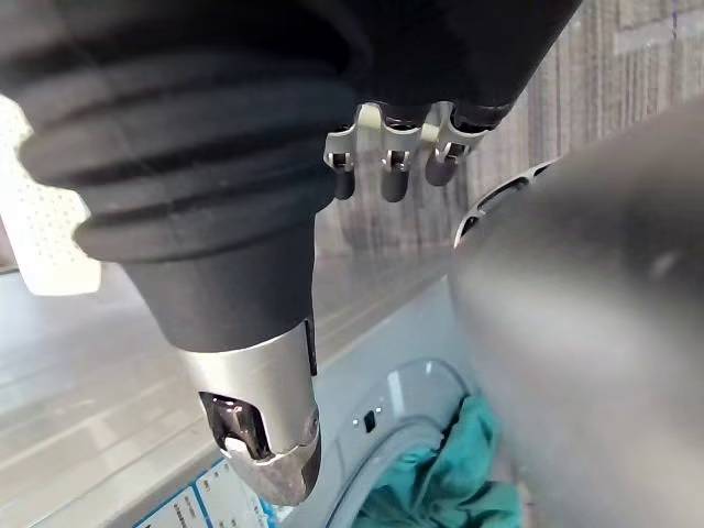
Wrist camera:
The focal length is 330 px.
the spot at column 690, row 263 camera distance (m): 0.096
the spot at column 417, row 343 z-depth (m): 0.380
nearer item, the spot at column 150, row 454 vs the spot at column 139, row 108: spot at column 139, row 108
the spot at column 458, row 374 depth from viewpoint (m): 0.468
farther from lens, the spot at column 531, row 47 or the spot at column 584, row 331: spot at column 584, row 331
